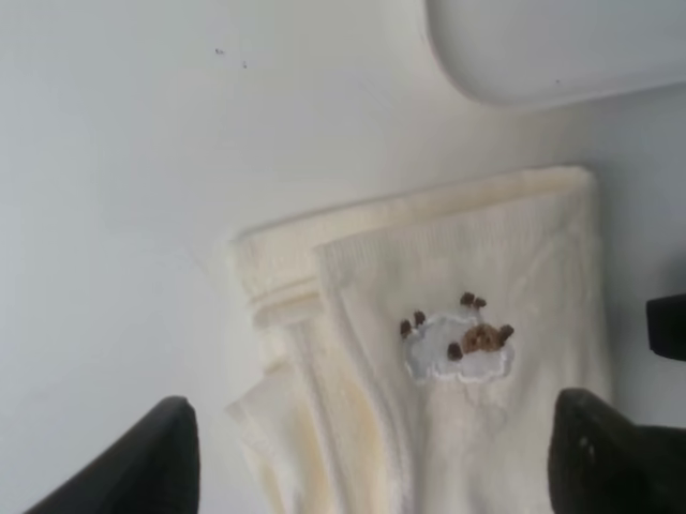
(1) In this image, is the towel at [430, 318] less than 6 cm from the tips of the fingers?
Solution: No
